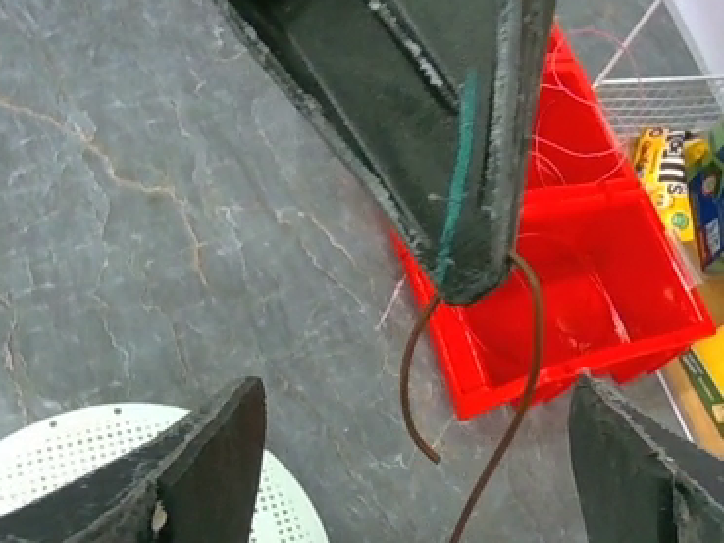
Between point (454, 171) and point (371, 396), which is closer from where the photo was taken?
point (454, 171)

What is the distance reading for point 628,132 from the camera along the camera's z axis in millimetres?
667

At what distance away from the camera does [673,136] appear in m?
0.619

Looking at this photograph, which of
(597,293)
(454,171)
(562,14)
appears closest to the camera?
(454,171)

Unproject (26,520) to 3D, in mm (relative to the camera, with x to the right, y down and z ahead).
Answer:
(-37, 28, 87)

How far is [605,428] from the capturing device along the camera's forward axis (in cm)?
12.1

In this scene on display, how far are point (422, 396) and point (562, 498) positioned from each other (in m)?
0.115

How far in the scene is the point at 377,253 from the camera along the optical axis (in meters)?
0.558

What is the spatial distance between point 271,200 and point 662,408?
324mm

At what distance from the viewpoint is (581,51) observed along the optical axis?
729mm

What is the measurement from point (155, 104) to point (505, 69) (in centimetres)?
48.1

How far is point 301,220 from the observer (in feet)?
1.827

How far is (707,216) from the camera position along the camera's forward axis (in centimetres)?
60.8

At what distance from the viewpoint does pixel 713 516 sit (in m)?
0.078

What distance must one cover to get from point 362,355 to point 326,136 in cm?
37.3

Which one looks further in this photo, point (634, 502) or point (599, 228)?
point (599, 228)

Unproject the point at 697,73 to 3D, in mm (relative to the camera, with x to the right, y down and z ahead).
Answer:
(339, -201, 756)
